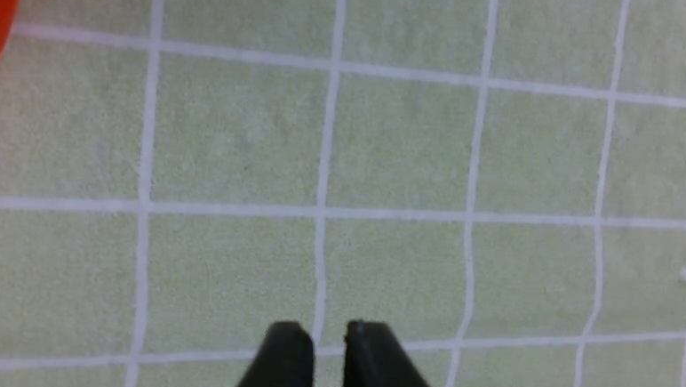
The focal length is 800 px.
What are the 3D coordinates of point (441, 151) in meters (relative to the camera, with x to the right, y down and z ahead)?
(0.028, -0.012, 0.227)

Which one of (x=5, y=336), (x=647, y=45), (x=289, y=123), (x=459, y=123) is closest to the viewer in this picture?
(x=5, y=336)

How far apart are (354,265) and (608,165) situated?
90mm

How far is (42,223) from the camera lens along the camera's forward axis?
184mm

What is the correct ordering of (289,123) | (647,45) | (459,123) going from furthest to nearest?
(647,45) > (459,123) > (289,123)

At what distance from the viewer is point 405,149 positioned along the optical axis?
0.222 meters

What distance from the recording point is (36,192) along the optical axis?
0.182 meters

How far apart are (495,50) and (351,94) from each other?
4.7cm

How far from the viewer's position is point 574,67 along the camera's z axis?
0.796 feet

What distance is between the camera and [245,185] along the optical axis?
0.204m

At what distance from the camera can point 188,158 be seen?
7.73 inches

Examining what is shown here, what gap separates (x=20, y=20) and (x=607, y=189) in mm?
177

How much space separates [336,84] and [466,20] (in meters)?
0.043

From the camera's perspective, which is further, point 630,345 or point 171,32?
point 630,345

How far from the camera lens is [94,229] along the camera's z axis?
0.620 ft

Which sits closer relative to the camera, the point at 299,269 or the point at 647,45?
the point at 299,269

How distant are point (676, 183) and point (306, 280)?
0.132 metres

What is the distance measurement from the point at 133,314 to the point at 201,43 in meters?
0.069

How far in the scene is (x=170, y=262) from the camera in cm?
19.8

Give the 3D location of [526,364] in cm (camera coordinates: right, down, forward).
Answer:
(5.7, 5.3, 25.1)

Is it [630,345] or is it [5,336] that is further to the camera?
[630,345]

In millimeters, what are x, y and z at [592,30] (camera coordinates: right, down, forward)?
(75, -49, 243)

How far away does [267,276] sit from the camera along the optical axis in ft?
0.689
